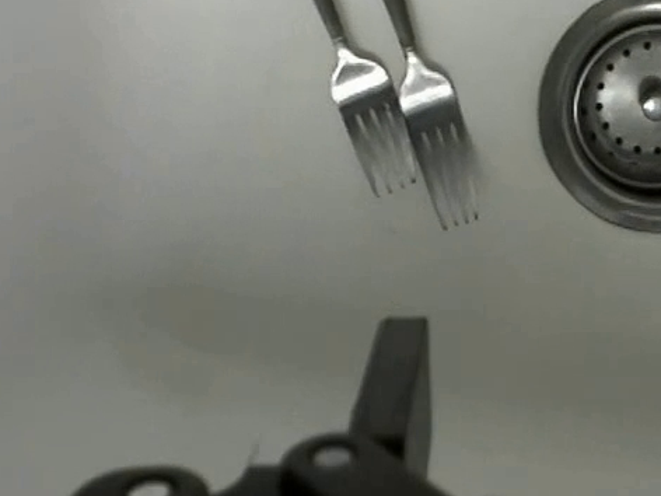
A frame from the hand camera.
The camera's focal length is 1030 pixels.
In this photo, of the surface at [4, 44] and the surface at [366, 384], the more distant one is the surface at [4, 44].
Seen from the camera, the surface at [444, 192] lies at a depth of four hundred seventy-eight millimetres.
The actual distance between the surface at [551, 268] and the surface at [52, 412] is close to two hundred thirty millimetres.
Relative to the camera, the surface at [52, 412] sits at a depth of four hundred seventy-nine millimetres.
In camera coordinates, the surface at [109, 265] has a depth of five hundred four millimetres.
